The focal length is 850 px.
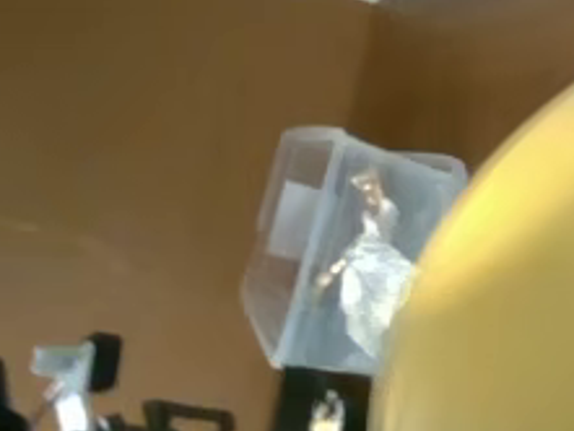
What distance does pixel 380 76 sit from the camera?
99.2cm

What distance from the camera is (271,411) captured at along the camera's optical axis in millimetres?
1075

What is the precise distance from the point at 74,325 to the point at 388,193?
493mm

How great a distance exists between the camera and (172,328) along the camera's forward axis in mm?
1042

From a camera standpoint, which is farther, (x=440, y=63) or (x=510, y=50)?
(x=440, y=63)

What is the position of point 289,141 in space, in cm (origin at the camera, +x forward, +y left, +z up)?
(84.7, -0.4, 7.4)

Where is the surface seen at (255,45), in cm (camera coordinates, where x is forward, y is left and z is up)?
(103.5, 3.7, 20.9)

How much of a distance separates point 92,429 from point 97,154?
17.28 inches

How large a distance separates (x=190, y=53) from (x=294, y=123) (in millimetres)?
154

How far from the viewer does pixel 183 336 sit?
104.6cm

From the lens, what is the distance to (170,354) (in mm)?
1043

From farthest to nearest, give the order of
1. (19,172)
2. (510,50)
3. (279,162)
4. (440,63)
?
(19,172), (279,162), (440,63), (510,50)

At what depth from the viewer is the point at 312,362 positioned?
632 millimetres

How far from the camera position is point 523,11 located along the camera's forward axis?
0.604 m

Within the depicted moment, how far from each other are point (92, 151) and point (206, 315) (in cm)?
24.2

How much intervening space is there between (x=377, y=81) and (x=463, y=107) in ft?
1.085

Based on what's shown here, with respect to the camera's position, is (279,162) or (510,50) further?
(279,162)

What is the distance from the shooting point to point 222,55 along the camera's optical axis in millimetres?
1026

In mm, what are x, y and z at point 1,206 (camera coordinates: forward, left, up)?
(977, 325, 11)

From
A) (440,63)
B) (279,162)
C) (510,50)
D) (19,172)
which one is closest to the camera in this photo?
(510,50)

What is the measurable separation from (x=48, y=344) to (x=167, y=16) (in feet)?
1.347

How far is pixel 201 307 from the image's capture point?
1.048 meters
